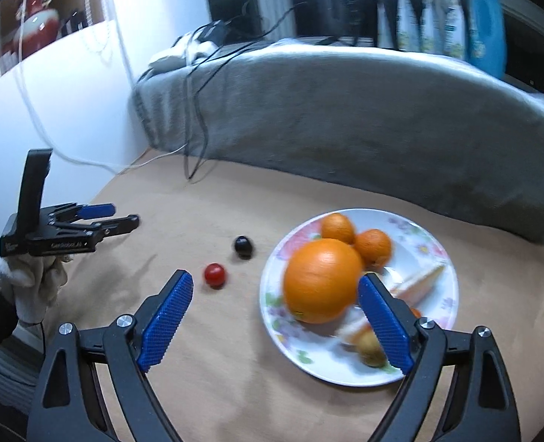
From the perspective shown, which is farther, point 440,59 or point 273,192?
point 273,192

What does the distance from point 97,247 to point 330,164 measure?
0.391 m

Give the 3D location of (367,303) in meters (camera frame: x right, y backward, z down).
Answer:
(0.045, -0.097, 0.039)

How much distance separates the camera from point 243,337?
0.189 m

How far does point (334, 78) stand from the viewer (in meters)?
0.217

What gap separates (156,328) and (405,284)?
6.79 inches

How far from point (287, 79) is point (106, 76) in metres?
0.431

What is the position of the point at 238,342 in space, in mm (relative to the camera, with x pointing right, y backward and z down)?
(-31, -187, 110)

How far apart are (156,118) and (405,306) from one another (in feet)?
1.761

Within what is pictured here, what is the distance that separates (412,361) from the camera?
55mm

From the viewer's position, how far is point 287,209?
30.2 centimetres

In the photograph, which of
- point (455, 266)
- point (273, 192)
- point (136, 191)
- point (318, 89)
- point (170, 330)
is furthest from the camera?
point (136, 191)

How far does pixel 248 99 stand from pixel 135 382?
0.336m

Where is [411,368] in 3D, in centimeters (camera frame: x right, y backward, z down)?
(4.5, -5.2, 4.8)

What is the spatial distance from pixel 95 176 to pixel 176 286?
0.502 m

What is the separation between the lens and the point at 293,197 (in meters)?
0.316

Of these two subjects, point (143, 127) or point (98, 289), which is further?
point (143, 127)

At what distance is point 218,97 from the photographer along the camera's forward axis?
32.2 centimetres

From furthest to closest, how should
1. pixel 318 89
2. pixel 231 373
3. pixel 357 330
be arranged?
pixel 318 89 > pixel 231 373 > pixel 357 330

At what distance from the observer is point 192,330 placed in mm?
198

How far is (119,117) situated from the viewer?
41.6 cm

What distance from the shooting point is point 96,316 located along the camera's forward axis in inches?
8.29

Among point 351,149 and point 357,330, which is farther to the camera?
point 351,149
